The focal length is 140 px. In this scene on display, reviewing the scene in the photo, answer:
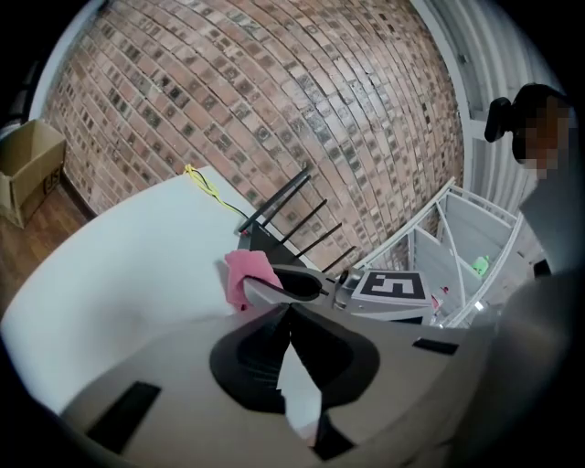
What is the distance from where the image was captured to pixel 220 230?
276 mm

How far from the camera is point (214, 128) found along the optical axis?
0.378m

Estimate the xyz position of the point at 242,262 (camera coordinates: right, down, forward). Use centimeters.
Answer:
(-6.1, 4.0, 16.6)

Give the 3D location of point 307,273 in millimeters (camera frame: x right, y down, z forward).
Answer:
(23, 59, 186)

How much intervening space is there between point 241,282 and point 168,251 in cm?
10.7

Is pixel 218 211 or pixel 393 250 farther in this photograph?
pixel 393 250

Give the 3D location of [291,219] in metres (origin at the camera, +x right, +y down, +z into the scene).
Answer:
(-0.001, -0.053, 0.626)

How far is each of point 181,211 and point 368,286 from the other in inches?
11.57

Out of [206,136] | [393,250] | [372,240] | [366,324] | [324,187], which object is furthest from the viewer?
[393,250]

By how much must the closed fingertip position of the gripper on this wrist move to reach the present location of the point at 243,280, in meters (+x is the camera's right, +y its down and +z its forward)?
(-0.068, 0.008, 0.054)

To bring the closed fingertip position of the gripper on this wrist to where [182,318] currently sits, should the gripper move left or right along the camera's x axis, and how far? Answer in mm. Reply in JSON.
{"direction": "left", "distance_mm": 126}

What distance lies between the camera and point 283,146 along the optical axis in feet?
1.518

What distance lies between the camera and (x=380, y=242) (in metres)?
0.846

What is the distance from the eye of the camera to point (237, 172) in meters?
0.476

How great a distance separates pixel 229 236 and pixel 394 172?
2.675ft

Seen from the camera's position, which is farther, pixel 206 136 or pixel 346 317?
pixel 206 136

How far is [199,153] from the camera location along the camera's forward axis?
0.407 metres

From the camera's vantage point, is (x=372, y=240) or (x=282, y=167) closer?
(x=282, y=167)

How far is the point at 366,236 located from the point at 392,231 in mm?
241

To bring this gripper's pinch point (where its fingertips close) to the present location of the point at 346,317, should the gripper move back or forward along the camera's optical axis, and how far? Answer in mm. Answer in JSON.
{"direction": "back", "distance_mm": 38}

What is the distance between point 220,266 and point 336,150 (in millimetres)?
574

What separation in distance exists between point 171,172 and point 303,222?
54.1 centimetres

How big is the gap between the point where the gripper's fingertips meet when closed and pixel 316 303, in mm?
37

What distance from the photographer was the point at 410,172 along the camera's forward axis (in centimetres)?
61.6

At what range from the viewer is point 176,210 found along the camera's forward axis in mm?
197

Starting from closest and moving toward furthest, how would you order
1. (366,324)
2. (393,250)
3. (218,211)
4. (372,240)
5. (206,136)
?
1. (366,324)
2. (218,211)
3. (206,136)
4. (372,240)
5. (393,250)

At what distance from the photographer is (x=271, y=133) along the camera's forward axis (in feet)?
1.412
